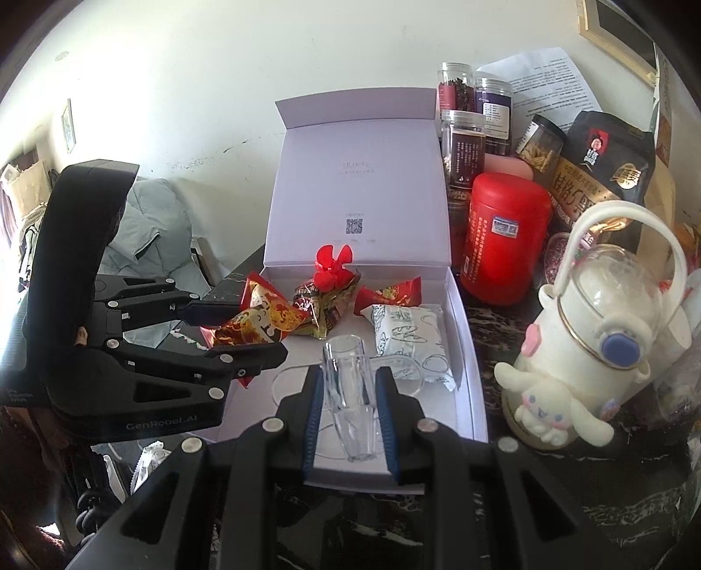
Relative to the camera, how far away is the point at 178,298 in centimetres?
15.5

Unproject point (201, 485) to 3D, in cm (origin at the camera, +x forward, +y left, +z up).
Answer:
(4.9, 3.7, -4.6)

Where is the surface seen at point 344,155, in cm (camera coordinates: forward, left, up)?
(32.3, 0.5, 19.8)

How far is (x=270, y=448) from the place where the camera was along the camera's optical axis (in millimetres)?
66

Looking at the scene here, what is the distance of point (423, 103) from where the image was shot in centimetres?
28.5

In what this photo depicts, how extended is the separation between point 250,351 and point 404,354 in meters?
0.123

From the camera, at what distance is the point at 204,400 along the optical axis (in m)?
0.096

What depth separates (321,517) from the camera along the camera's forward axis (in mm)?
156

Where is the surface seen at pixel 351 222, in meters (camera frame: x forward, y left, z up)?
(0.308, -0.004, 0.095)

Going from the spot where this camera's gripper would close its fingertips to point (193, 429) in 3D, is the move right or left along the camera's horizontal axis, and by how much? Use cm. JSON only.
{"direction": "left", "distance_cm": 6.8}

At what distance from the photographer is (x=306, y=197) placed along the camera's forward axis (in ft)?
1.059

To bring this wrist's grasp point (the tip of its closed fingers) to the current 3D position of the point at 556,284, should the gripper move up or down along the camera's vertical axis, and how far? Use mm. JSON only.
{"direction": "up", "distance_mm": 49}

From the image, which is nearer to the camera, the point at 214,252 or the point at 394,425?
the point at 394,425

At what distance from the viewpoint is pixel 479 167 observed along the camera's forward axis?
0.279m

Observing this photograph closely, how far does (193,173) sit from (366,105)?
2.031ft

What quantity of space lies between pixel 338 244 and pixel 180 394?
0.810 feet

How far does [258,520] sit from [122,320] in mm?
147

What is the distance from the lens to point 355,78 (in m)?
0.373

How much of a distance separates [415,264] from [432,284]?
0.106 feet

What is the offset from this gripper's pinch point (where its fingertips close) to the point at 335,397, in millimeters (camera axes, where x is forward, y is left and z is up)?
(-1, 7, -10)

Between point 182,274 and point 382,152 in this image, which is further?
point 182,274

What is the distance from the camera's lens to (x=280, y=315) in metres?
0.178

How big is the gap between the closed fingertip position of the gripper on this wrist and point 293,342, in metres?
0.177

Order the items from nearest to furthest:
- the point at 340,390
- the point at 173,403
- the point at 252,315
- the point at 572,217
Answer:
the point at 173,403
the point at 340,390
the point at 252,315
the point at 572,217

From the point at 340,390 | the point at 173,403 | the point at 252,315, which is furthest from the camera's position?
the point at 252,315

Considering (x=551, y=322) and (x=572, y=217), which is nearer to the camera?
(x=551, y=322)

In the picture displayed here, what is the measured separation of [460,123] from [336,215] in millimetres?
199
